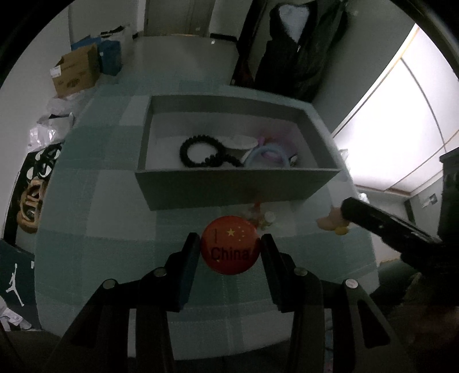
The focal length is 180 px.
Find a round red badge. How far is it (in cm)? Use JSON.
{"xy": [230, 249], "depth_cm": 11.3}
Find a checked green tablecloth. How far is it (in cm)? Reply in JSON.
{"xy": [114, 215], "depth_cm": 14.1}
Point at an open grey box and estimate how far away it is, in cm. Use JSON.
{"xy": [229, 186], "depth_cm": 13.9}
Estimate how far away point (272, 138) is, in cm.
22.3
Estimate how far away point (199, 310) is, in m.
0.123
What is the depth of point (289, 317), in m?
0.133
